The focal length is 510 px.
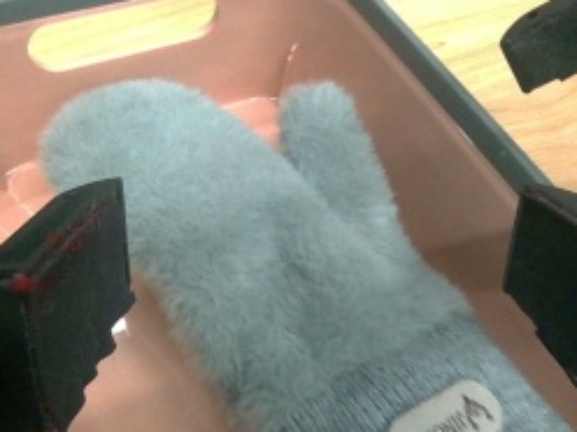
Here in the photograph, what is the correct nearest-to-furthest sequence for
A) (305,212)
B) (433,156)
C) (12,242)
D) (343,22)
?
(12,242), (305,212), (433,156), (343,22)

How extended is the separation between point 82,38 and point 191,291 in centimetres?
21.1

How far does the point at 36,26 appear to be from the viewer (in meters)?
0.188

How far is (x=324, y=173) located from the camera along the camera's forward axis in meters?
0.191

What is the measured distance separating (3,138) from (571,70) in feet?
0.741

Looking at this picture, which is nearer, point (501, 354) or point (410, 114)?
point (501, 354)

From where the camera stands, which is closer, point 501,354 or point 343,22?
point 501,354

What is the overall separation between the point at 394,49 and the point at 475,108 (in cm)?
4.5

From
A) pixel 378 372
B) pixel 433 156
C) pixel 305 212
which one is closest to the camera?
pixel 378 372

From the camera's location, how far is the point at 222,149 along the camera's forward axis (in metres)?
0.186

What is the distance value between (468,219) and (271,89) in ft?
0.447

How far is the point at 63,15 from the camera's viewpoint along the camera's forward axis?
19.1 centimetres

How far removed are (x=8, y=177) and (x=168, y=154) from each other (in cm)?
10.6

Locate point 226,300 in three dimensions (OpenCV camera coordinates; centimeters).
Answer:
(-1.9, 2.6, 15.7)

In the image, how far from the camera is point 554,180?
0.960 ft

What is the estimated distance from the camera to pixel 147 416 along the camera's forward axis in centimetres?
19.5

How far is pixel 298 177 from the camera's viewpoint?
18.7 cm

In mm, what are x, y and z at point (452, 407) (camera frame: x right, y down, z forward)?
(46, 54, 145)

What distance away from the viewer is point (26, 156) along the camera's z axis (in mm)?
235

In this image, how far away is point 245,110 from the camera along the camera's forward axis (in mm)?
283

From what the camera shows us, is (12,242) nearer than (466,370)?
Yes

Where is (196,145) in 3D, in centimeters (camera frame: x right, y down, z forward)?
(-3.4, -2.6, 18.5)

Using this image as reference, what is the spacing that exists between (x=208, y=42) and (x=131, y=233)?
11.8cm
